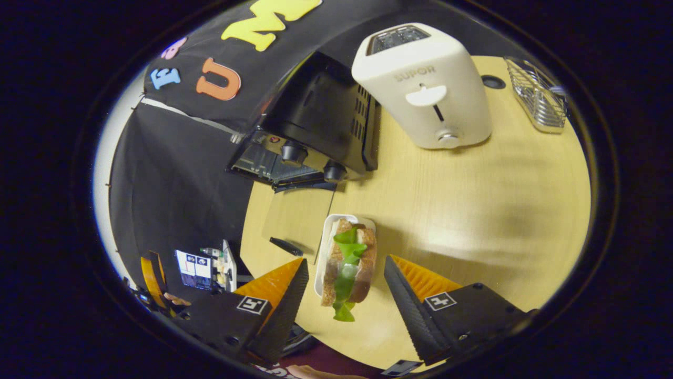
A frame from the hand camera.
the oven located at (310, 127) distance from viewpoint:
180 mm
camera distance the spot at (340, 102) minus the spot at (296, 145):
38 mm
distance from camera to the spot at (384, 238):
228 mm
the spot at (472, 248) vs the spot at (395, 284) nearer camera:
the spot at (395, 284)
